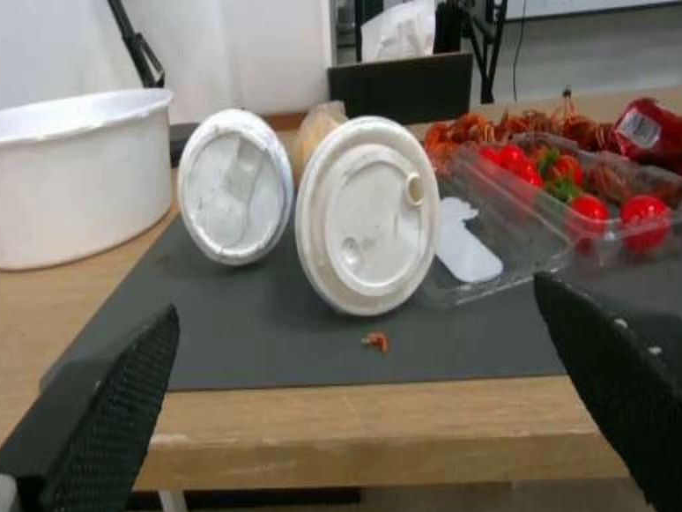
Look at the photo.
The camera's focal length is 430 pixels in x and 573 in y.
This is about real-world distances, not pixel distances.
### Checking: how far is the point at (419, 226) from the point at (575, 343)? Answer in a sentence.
The real-world distance between the point at (419, 226) and the point at (575, 343) is approximately 15.5 cm.

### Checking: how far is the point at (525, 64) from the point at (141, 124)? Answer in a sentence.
The real-world distance between the point at (525, 64) and the point at (141, 124) is approximately 274.8 cm.

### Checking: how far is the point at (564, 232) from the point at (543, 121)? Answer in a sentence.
The real-world distance between the point at (564, 232) and the point at (543, 121) is approximately 25.0 cm.

